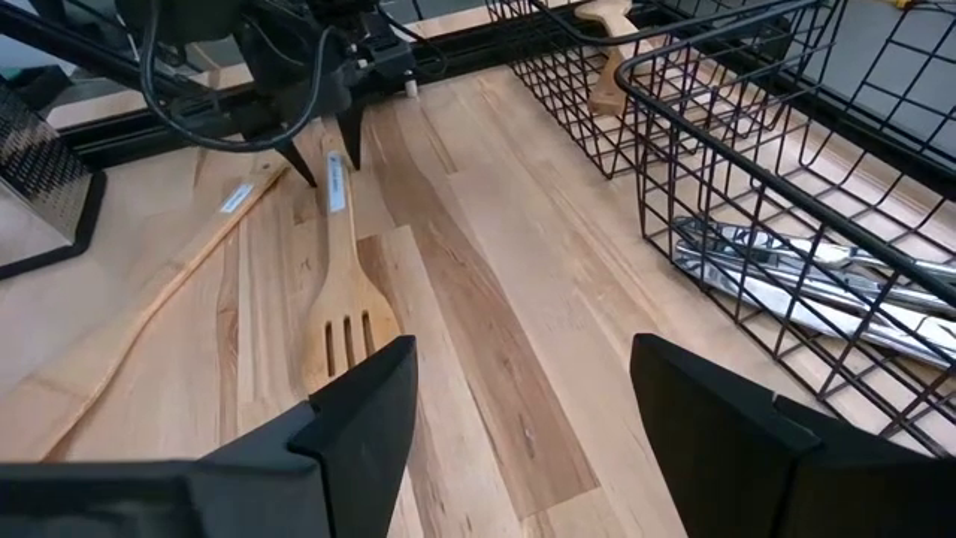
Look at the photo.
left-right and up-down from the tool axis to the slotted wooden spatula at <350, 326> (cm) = 9.9 left, then 8.7 down
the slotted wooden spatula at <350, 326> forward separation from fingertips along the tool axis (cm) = 18.0
